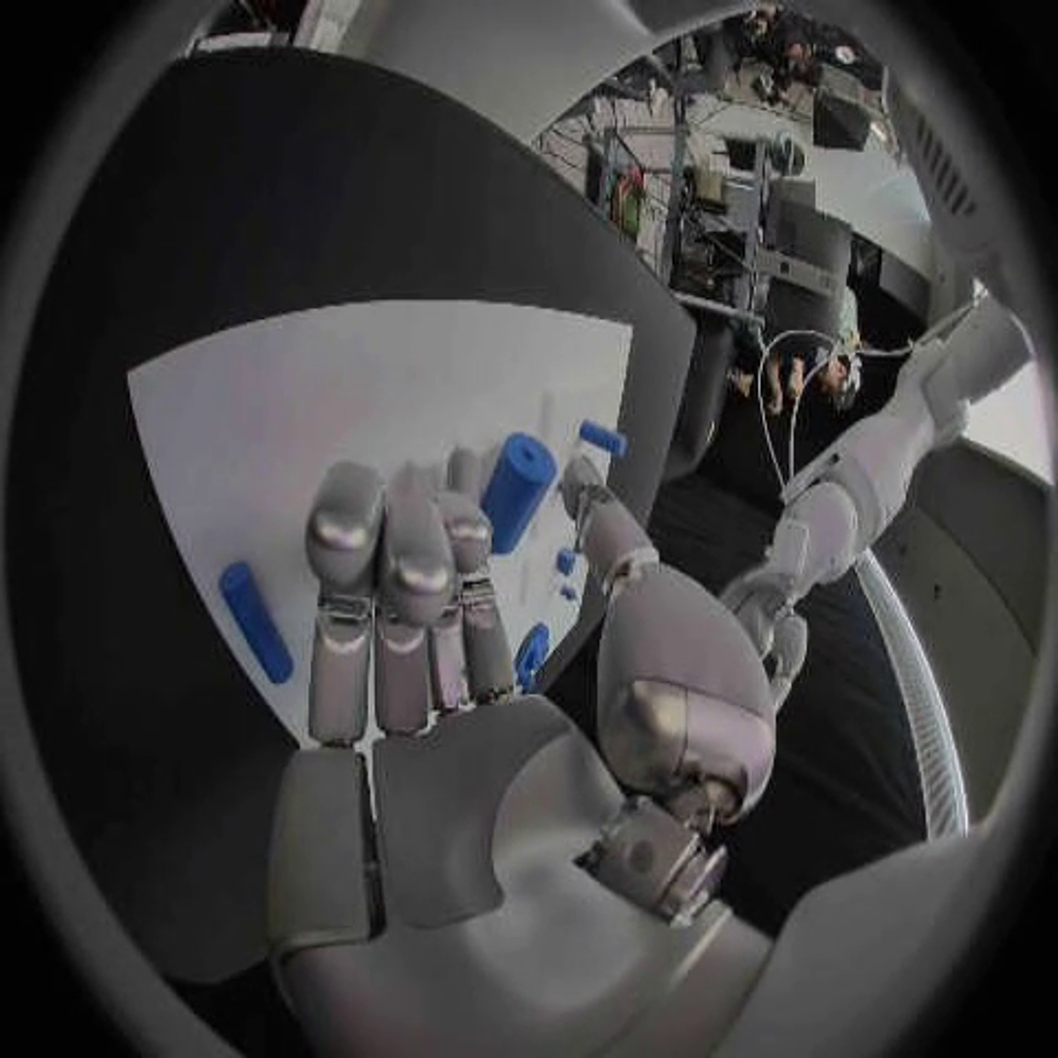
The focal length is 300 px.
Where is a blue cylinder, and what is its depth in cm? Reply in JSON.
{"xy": [523, 472], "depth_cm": 16.1}
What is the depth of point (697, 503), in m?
2.19
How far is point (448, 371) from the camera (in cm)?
14.3
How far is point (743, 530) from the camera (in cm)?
205.1
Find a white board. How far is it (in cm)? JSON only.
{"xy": [309, 391], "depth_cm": 9.5}
